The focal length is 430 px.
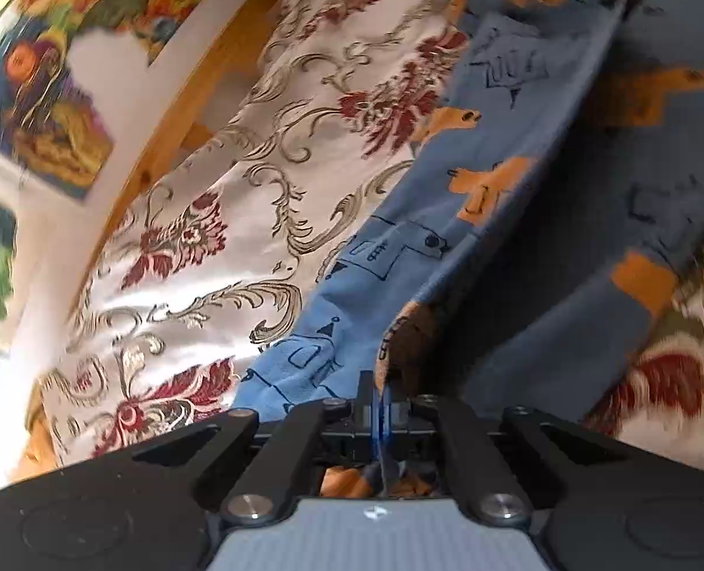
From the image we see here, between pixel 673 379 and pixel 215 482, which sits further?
pixel 673 379

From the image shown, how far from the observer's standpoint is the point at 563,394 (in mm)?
128

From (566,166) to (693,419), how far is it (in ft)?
0.377

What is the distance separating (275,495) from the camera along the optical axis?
6.3cm

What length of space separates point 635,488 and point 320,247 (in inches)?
12.10

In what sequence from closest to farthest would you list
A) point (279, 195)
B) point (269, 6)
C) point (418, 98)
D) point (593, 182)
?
1. point (593, 182)
2. point (418, 98)
3. point (279, 195)
4. point (269, 6)

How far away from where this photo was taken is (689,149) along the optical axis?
11.7 cm

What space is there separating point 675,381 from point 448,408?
74 millimetres

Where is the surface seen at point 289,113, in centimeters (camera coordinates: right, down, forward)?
(-7.7, -20.6, 48.7)

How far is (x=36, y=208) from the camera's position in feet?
2.180

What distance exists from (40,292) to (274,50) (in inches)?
25.27

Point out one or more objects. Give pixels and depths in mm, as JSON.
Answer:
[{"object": "satin bedspread", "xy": [234, 200], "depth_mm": 466}]

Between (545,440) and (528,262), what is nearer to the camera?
(545,440)

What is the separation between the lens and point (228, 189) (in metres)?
0.471

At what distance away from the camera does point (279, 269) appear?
0.378 m

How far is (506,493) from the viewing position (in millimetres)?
59

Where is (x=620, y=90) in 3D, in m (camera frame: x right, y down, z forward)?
(0.118, -0.087, 0.149)

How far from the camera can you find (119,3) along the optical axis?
25.81 inches
